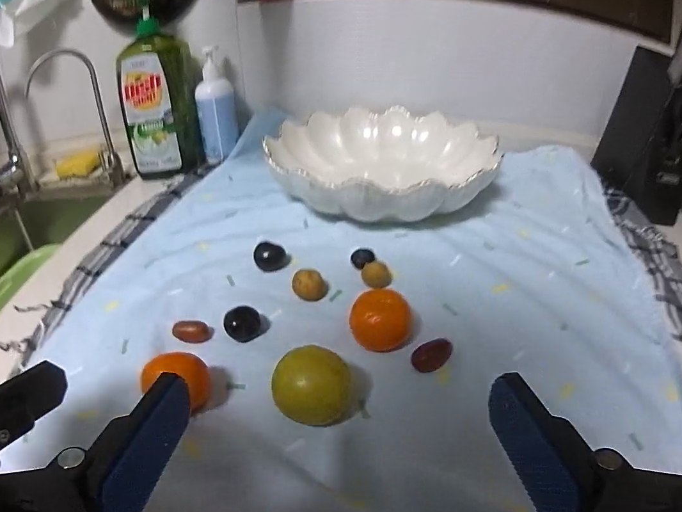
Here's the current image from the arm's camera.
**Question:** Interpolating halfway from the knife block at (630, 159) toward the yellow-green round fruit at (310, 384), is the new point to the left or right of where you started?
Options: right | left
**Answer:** left

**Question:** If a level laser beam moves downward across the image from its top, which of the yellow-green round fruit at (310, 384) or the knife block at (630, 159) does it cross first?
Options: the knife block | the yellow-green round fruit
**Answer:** the knife block

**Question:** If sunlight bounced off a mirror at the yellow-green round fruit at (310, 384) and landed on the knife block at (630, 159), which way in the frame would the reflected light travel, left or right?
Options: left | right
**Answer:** right

